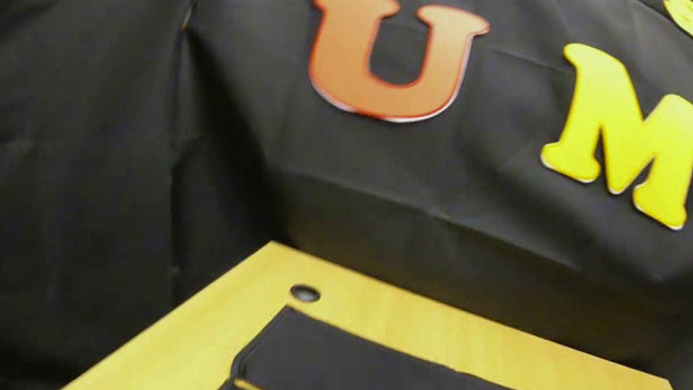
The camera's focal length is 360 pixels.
the surface at <485, 140> depth estimate (cm): 57.9
deeper object, the surface at <529, 48> vs the surface at <289, 215>: surface at <289, 215>
line length the surface at <513, 40> to the surface at <459, 67> (cm): 12.8
lens-to-surface at <459, 67> distance (cm): 57.0
the surface at <394, 241> distance from viewpoint (cm): 65.8
